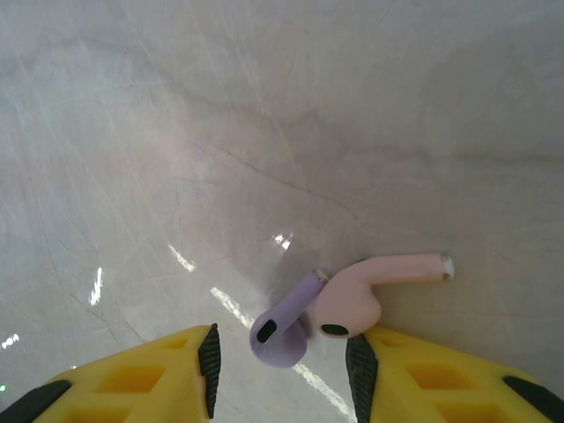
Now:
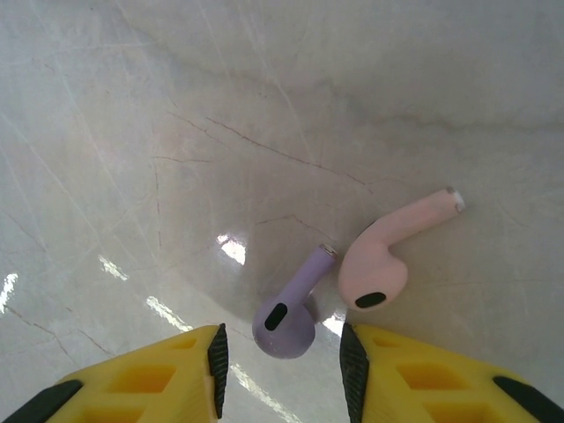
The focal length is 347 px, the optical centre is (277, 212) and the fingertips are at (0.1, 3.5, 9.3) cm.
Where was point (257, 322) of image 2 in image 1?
[252, 333]
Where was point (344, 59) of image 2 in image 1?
[324, 94]
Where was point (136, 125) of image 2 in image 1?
[160, 150]
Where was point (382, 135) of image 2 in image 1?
[365, 164]
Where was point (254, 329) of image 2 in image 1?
[250, 337]
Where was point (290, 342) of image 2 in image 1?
[281, 354]
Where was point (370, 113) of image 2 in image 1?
[350, 143]
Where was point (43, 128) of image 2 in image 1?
[94, 151]
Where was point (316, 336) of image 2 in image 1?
[307, 350]
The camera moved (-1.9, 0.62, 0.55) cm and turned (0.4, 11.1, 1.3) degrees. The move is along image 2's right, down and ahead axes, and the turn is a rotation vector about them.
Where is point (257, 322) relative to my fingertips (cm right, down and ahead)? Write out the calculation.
Same point in image 1: (252, 333)
Lens distortion: small
Without the rotation = (252, 333) rotated by (-0.4, -11.1, -1.3) degrees = (185, 341)
Shift in x = 185 - 257 = -72 px
Pixels from centre = 185 - 277 = -92 px
Depth = (focal length * move right - pixels from centre * move ahead) / shift = (347 * (-1.9) - (-92) * 0.55) / (-72) = (-659.3 - (-50.6)) / (-72) = -608.7 / (-72) = 8.5 cm
Right of the camera = (x - centre x) * depth / focal length = (257 - 277) * 8.5 / 347 = -0.5 cm
Down from the camera = (y - centre y) * depth / focal length = (322 - 212) * 8.5 / 347 = 2.7 cm
Offset = (right, down, depth) - fingertips = (-0.5, 2.7, 8.5) - (0.1, 3.5, 9.3) = (-0.6, -0.8, -0.8) cm
Between the fingers? maybe
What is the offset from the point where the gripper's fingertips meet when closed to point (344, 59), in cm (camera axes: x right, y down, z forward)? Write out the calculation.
Same point in image 1: (324, 94)
Lens distortion: small
Without the rotation = (324, 94) rotated by (-0.4, -11.1, -1.3) degrees = (254, 97)
Shift in x = 254 - 344 = -90 px
Pixels from centre = 254 - 277 = -23 px
Depth = (focal length * move right - pixels from centre * move ahead) / shift = (347 * (-1.9) - (-23) * 0.55) / (-90) = (-659.3 - (-12.65)) / (-90) = -646.65 / (-90) = 7.2 cm
Right of the camera = (x - centre x) * depth / focal length = (344 - 277) * 7.2 / 347 = 1.4 cm
Down from the camera = (y - centre y) * depth / focal length = (59 - 212) * 7.2 / 347 = -3.2 cm
Offset = (right, down, depth) - fingertips = (1.4, -3.2, 7.2) - (0.1, 3.5, 9.3) = (1.3, -6.7, -2.1) cm
Between the fingers? no
